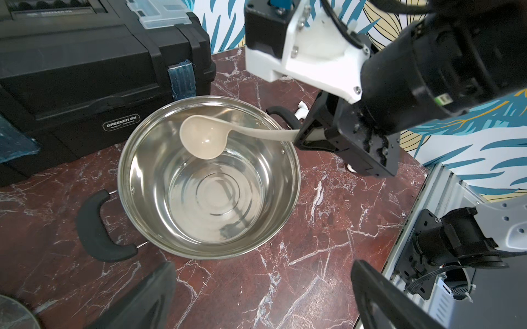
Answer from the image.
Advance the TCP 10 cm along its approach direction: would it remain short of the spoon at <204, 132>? yes
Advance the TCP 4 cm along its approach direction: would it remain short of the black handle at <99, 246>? yes
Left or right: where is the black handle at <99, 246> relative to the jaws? left
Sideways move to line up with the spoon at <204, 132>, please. 0.11 m left
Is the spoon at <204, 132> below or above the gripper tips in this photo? above
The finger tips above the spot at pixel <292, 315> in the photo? yes
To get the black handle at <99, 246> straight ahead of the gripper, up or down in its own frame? down
